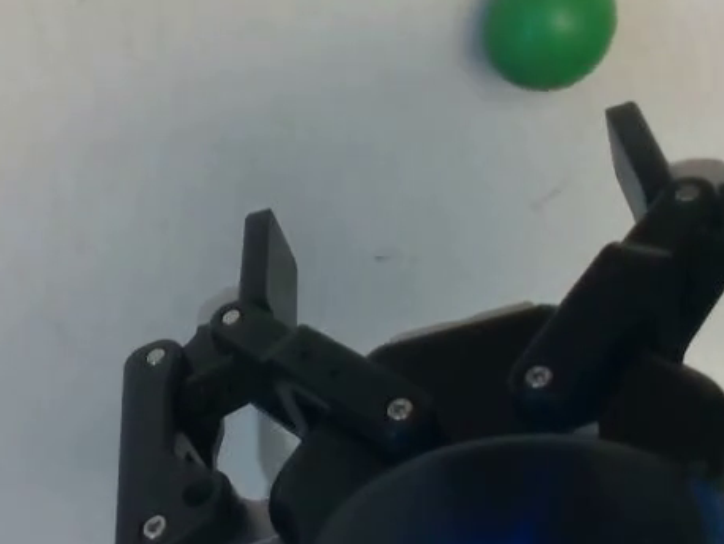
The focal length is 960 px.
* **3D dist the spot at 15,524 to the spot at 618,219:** 36.8 cm
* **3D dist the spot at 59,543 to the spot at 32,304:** 18.8 cm
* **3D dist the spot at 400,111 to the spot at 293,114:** 4.2 cm
